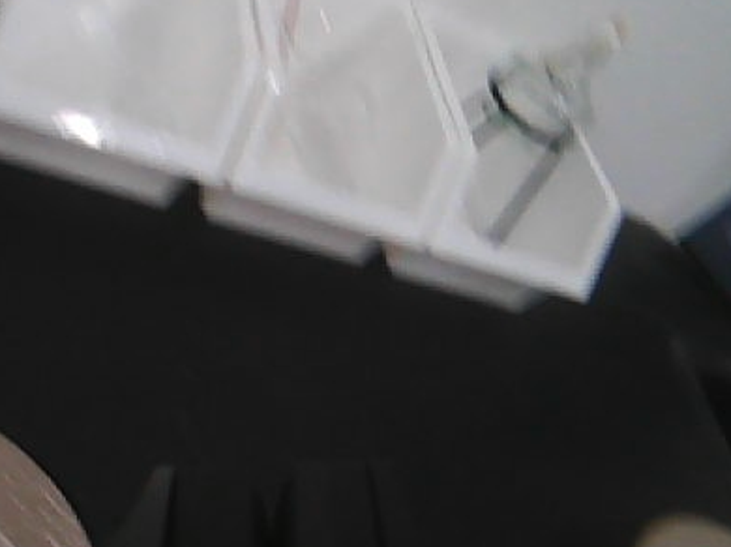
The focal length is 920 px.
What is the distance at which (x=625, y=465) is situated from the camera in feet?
2.449

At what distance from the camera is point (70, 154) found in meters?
0.565

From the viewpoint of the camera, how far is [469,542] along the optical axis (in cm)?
58.8

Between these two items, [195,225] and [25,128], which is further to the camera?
[195,225]

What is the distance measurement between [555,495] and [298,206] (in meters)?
0.275

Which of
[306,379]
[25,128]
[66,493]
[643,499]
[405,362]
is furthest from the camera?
[643,499]

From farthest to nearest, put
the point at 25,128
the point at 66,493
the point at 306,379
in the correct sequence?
1. the point at 306,379
2. the point at 25,128
3. the point at 66,493

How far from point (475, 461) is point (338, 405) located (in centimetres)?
11.1

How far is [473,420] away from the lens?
0.669m

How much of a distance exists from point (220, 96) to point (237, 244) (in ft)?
0.361

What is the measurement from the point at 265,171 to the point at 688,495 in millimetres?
439

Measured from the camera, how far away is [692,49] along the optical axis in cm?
88.0

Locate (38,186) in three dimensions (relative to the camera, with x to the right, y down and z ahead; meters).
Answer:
(-0.203, -0.054, 0.562)

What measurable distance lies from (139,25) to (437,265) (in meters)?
0.291

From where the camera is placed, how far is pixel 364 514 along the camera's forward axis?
0.332ft

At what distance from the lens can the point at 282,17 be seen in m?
0.734

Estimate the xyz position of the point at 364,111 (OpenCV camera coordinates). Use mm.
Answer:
(-1, -125, 723)

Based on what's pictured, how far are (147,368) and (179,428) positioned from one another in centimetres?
4.1

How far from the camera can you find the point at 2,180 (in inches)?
21.59

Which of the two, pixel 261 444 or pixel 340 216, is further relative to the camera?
pixel 340 216

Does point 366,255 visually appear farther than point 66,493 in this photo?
Yes

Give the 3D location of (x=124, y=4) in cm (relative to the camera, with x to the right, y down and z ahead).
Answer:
(-18.3, -20.5, 69.9)

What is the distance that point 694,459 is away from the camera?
0.814 meters
